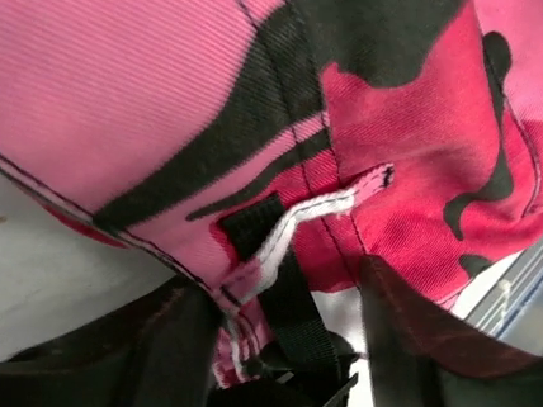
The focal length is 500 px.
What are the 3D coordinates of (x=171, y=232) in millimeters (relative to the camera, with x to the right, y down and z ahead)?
(-20, 6, 104)

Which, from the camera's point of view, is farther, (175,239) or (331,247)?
(331,247)

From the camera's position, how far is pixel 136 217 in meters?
0.096

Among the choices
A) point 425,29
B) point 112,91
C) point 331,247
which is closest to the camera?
point 112,91

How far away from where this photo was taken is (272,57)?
8.9 centimetres

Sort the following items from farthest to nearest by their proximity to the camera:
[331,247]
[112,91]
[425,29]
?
1. [331,247]
2. [425,29]
3. [112,91]

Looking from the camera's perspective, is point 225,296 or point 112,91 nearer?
point 112,91

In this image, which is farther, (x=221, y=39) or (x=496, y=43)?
(x=496, y=43)

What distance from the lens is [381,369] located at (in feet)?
0.326

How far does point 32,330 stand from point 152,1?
0.085 meters

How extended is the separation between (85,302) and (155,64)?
0.242 ft

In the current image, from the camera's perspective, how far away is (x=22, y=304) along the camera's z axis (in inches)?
4.63

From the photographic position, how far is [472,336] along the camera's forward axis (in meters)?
0.082

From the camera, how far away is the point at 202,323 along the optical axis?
123 millimetres

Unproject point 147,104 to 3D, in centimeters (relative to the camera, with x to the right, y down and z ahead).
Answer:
(-2.0, -1.6, 8.3)

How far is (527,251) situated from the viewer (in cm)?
43.1

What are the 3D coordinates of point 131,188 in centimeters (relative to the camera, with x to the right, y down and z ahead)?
(-2.5, -0.3, 9.2)

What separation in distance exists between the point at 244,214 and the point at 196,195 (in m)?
0.015

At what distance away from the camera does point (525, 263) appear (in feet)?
1.448

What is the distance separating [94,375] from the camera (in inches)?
2.57

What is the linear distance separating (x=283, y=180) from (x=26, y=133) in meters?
0.050

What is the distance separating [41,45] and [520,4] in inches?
5.70
